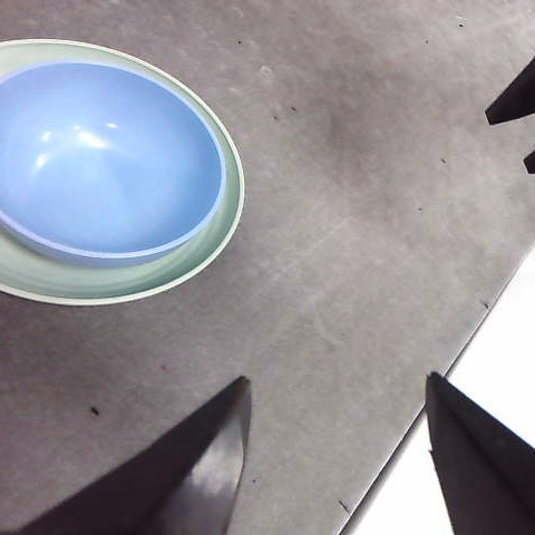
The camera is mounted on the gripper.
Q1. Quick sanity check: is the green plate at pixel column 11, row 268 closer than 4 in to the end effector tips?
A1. No.

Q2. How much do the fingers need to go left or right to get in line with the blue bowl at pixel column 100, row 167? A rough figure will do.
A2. 16 cm to the left.

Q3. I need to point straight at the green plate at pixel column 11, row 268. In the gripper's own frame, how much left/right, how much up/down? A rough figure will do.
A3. 17 cm to the left; 2 cm down.

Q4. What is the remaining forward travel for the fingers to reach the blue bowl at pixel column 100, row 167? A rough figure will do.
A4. Approx. 24 cm.

